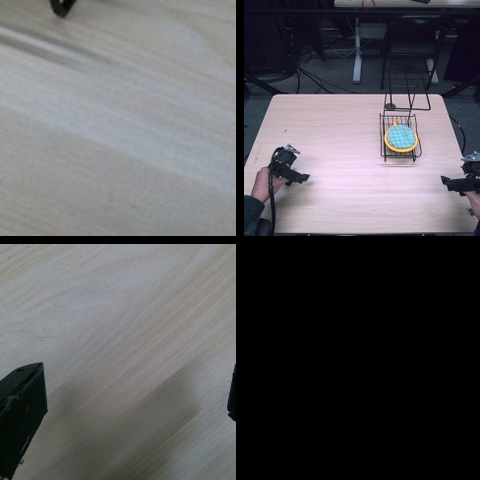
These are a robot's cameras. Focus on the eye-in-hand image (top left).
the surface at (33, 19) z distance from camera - 229 millimeters
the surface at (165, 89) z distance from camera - 206 millimeters
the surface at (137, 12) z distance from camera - 226 millimeters
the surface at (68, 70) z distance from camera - 215 millimeters
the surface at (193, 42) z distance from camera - 215 millimeters
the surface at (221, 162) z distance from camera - 188 millimeters
